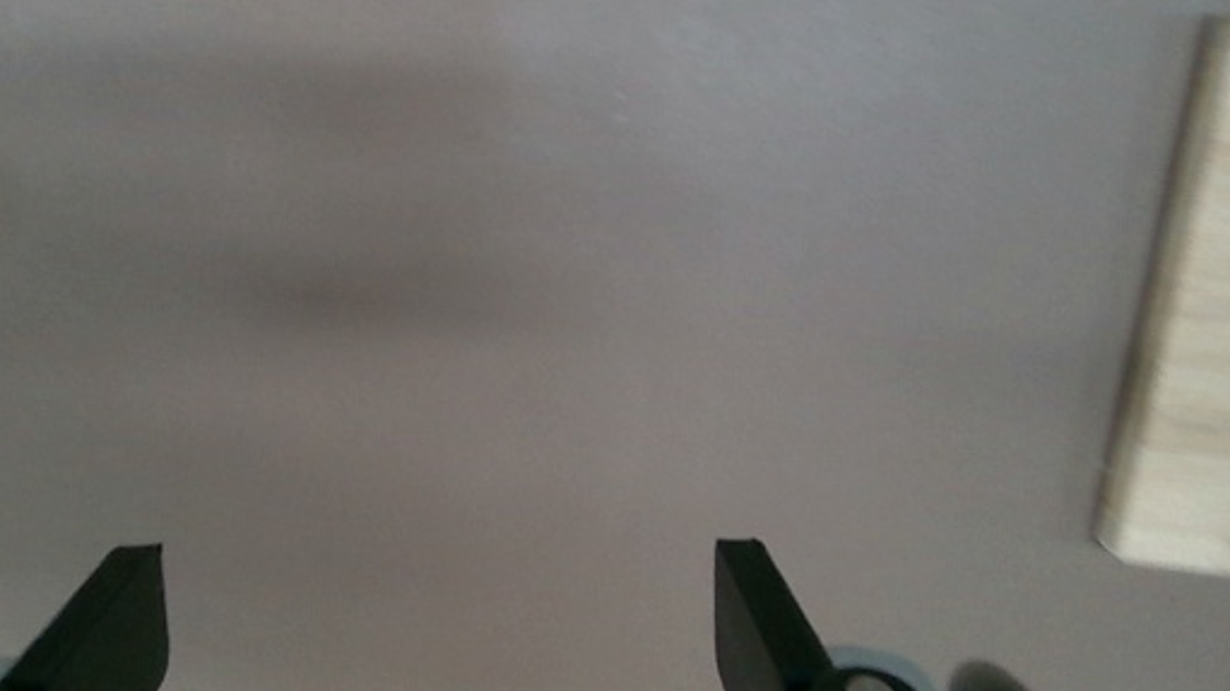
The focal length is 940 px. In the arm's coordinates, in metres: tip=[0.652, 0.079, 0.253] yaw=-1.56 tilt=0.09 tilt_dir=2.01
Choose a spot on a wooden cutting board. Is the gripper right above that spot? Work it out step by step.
Wooden cutting board: at (1187, 436)
Where the gripper would land: (520, 262)
Error right in the picture ≈ 0.288 m
Error up in the picture ≈ -0.075 m
Picture right, in the arm's axes = (cos(yaw), sin(yaw)) = (cos(-1.56), sin(-1.56)) = (0.011, -1.000)
Picture up, in the arm's axes = (-sin(yaw), cos(yaw)) = (1.000, 0.011)
Move = error right · picture right + error up · picture up = 0.288 · (0.011, -1.000) + (-0.075) · (1.000, 0.011) = (-0.072, -0.289) m
Goal = tip + move = (0.652, 0.079) + (-0.072, -0.289) = (0.580, -0.210) m
Length of the move = √((-0.072)² + (-0.289)²) = 0.298 m
Lined up (within 0.02 m)? 0.298 ≥ 0.02, so no
